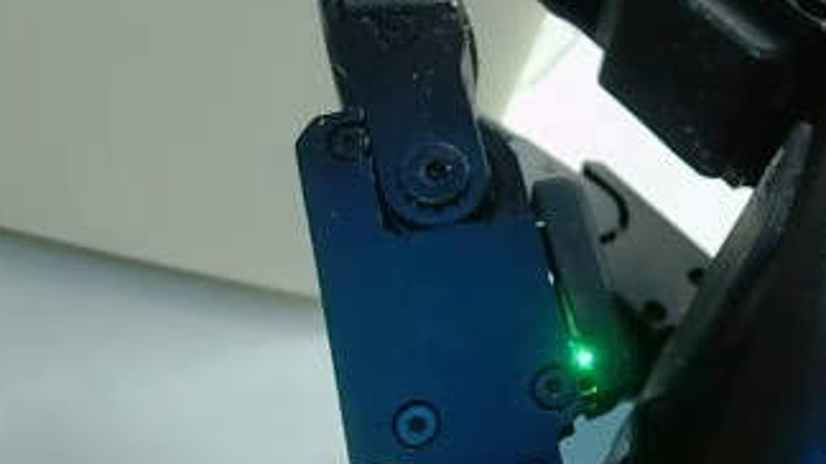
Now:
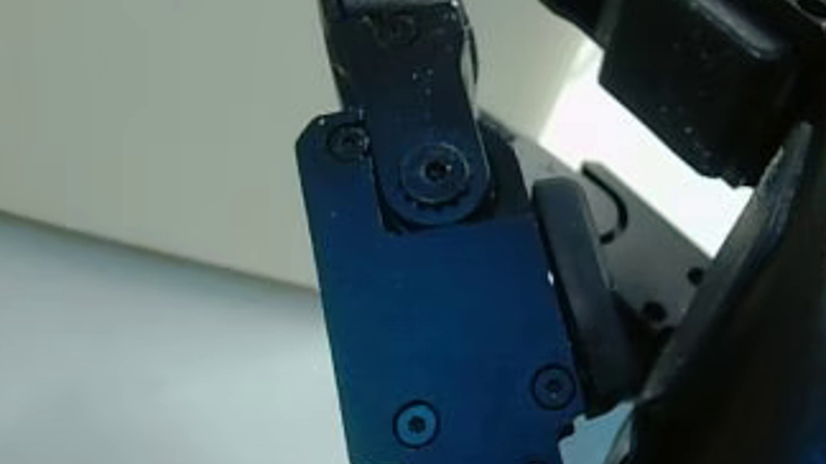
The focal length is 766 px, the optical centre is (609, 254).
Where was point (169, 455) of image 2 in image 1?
[116, 455]
